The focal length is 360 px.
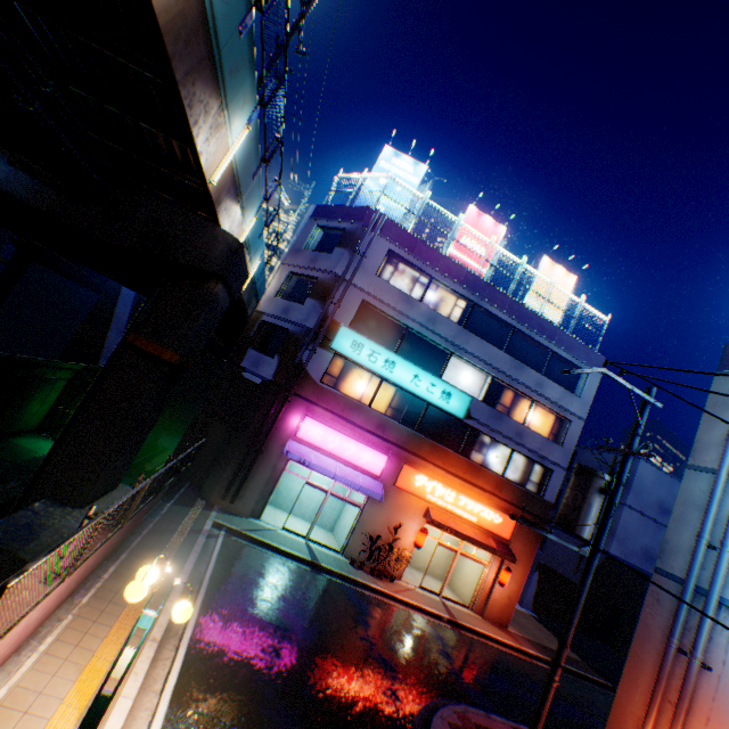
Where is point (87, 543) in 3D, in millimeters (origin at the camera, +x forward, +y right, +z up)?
(6141, -4673, -3022)

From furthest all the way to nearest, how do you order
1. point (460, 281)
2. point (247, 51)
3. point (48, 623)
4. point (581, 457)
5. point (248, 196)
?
1. point (581, 457)
2. point (460, 281)
3. point (248, 196)
4. point (247, 51)
5. point (48, 623)

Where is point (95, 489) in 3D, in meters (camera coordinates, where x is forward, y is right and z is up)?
(11.07, -8.18, -3.79)

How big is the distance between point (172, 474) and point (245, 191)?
33.7ft

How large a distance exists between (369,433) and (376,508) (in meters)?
3.70

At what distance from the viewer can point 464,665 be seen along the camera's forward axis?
13.0 meters

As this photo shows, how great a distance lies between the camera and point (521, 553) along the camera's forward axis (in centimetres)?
1917

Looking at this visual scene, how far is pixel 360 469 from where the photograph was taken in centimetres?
1792

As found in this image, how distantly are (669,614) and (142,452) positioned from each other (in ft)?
151

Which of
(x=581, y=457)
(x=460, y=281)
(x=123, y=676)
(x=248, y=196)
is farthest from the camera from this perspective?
(x=581, y=457)

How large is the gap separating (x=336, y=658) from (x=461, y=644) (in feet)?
24.6

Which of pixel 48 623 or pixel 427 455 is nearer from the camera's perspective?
pixel 48 623

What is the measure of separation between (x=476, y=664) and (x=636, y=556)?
1449 cm

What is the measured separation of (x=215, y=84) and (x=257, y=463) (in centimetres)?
1354

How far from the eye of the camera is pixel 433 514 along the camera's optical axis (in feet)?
59.1

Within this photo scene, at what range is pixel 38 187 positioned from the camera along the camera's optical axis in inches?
412

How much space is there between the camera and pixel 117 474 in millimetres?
12438

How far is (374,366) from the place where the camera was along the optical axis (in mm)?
17812

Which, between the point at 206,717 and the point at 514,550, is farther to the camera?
the point at 514,550

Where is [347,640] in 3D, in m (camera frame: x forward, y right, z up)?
(10.95, -0.50, -8.30)

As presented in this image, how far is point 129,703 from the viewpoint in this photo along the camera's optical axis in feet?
19.1

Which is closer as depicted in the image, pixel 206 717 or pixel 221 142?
pixel 206 717

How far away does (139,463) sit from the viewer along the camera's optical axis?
37469mm
